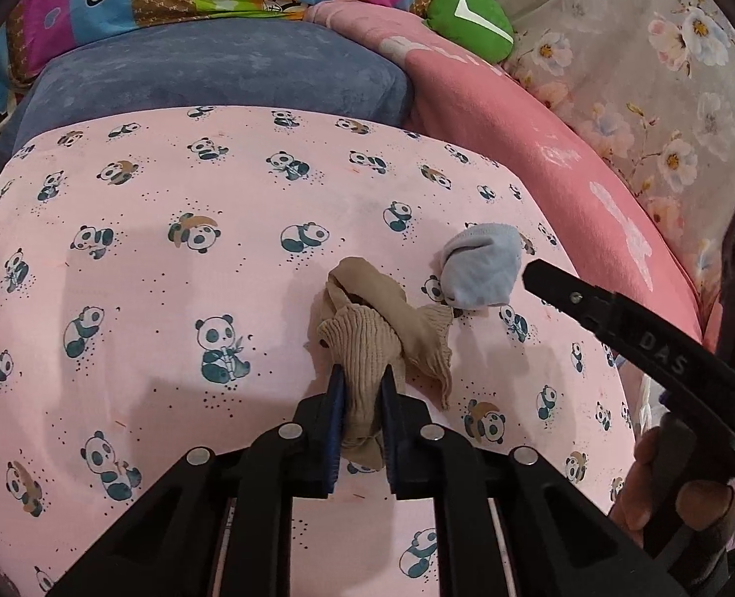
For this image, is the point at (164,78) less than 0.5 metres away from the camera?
Yes.
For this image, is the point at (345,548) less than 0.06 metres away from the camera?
No.
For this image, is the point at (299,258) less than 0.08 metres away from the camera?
No.
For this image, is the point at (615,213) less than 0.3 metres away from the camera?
No.
